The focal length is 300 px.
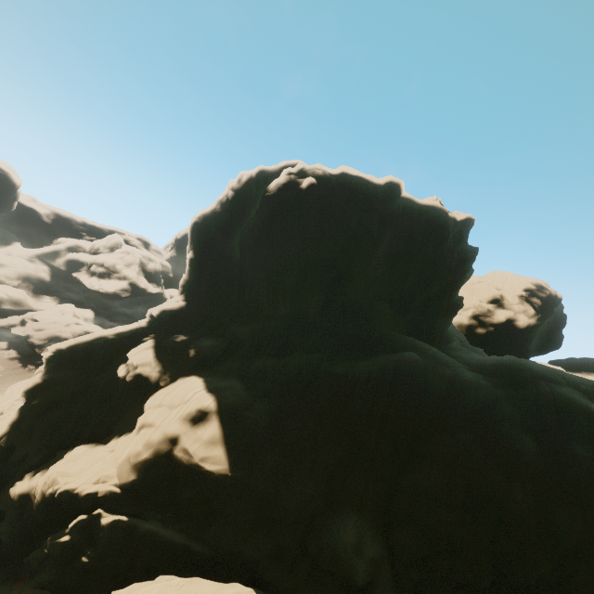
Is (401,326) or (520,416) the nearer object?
(520,416)

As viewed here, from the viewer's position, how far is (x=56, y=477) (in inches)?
830

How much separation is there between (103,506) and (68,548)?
99.0 inches

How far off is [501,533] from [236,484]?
671 inches

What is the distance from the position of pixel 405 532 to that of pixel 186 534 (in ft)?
49.1

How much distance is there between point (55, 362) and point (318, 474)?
27.6 metres

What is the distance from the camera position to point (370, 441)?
25.0 meters

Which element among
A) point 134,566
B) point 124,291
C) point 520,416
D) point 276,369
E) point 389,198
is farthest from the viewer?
point 124,291

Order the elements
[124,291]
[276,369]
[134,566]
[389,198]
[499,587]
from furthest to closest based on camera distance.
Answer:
[124,291] → [389,198] → [276,369] → [134,566] → [499,587]

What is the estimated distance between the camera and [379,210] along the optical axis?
112 ft

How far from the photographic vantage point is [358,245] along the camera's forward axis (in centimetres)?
3094

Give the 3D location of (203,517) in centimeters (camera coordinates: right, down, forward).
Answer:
(-650, 1537, 2070)

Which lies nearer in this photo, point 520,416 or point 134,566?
point 134,566

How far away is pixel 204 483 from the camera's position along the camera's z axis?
20422 millimetres

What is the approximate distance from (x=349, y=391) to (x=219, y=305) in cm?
1702

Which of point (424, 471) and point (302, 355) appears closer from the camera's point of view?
point (424, 471)

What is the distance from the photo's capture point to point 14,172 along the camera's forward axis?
71.9m

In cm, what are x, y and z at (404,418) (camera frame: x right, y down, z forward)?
(905, 1022, 2506)

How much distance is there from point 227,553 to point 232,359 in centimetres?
1536

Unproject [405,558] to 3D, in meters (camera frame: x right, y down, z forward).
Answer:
(6.96, 16.81, 19.11)

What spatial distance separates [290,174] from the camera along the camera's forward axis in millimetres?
30859

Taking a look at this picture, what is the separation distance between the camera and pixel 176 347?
29.6m

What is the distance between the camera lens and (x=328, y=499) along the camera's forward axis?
22.4 m
